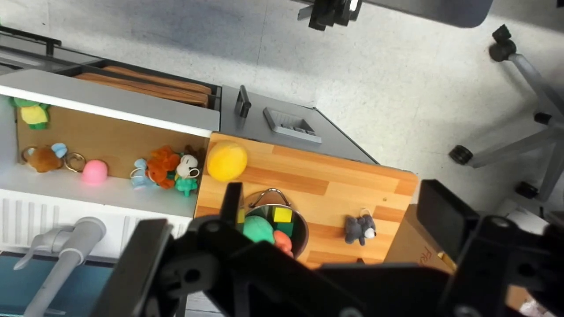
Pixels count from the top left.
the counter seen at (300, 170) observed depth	0.563 meters.
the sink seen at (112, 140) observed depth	0.592 meters.
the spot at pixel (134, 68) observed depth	0.926 meters.
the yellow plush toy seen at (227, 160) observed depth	0.507 meters.
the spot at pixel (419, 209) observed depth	0.164 meters.
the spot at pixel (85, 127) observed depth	0.575 meters.
